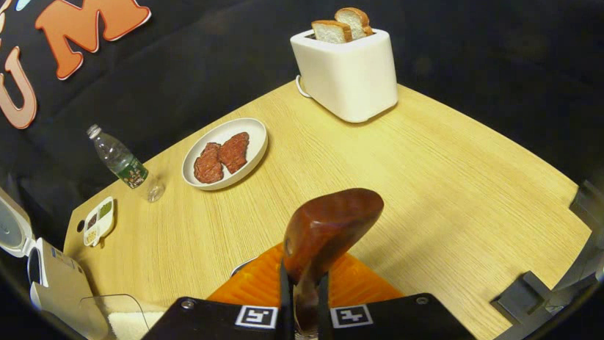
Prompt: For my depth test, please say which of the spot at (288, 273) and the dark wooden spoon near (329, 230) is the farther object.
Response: The spot at (288, 273).

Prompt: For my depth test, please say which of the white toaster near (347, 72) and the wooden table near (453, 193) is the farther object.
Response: The white toaster.

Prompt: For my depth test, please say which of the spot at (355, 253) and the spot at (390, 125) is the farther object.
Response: The spot at (390, 125).

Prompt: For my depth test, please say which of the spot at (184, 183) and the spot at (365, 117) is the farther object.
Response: The spot at (184, 183).

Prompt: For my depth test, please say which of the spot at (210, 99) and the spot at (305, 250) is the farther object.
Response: The spot at (210, 99).

